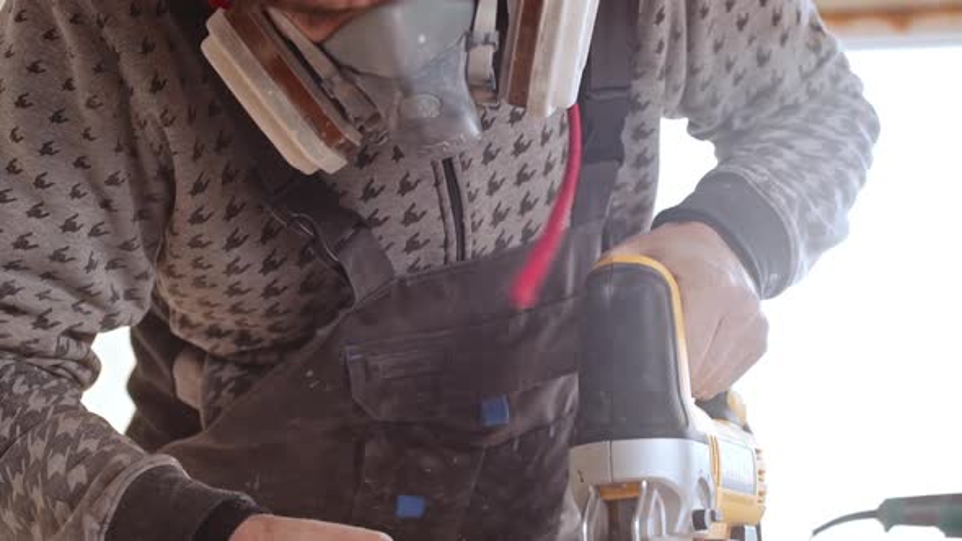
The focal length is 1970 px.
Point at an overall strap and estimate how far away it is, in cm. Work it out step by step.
Position in the image: (333, 233)
Edges: (264, 186), (385, 284)
Size in pixels = sqrt((385 - 264)**2 + (284 - 186)**2) = 156 px
Physical size ~ 10.9 cm
Depth = focal length * physical size / size in pixels = 1970 * 10.9 / 156 = 137.6 cm
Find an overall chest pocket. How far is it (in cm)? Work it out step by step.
Position in the image: (472, 375)
Edges: (351, 388), (574, 364)
Size in pixels = sqrt((574 - 351)**2 + (388 - 364)**2) = 224 px
Physical size ~ 16.6 cm
Depth = focal length * physical size / size in pixels = 1970 * 16.6 / 224 = 146.0 cm
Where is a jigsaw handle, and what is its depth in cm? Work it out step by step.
Position in the image: (633, 356)
Edges: (630, 256), (636, 439)
Size in pixels = sqrt((636 - 630)**2 + (439 - 256)**2) = 183 px
Physical size ~ 11.9 cm
Depth = focal length * physical size / size in pixels = 1970 * 11.9 / 183 = 128.1 cm
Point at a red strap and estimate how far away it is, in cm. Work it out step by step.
Position in the image: (553, 225)
Edges: (522, 308), (578, 106)
Size in pixels = sqrt((578 - 522)**2 + (308 - 106)**2) = 210 px
Physical size ~ 15.6 cm
Depth = focal length * physical size / size in pixels = 1970 * 15.6 / 210 = 146.3 cm
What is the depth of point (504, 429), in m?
1.480
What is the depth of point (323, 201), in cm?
136.9
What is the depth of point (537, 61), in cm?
126.5
